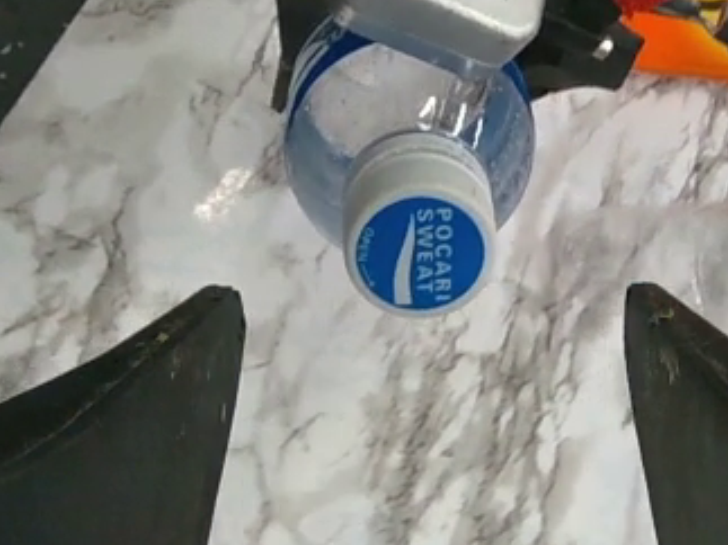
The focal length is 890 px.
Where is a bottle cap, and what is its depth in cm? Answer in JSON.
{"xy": [418, 192], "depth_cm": 16.2}
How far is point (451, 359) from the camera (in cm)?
48.4
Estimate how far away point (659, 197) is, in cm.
55.2
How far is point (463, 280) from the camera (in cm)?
17.0
